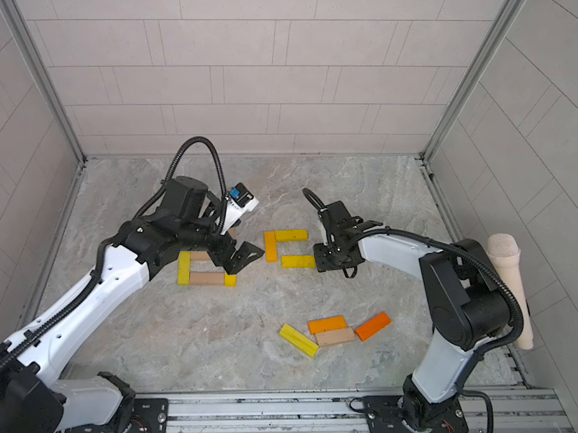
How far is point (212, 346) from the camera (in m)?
0.842
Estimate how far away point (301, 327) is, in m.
0.868
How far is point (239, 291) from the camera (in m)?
0.928
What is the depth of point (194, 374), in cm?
80.7
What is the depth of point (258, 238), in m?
1.033
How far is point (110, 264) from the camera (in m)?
0.498
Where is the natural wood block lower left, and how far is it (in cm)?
(198, 278), 94.3 cm
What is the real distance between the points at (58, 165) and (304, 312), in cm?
85.7
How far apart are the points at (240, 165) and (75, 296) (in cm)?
80.4
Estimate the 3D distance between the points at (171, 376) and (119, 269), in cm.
43.2
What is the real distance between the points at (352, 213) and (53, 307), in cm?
84.2
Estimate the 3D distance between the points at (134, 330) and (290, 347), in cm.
36.7
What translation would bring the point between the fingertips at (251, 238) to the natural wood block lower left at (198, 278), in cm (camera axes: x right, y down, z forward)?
-13.2, 13.3, 20.4
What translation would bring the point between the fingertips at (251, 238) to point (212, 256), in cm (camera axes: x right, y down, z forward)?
-7.4, 2.5, -7.0
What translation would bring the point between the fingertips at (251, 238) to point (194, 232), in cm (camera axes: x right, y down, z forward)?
-10.1, -2.6, -11.6
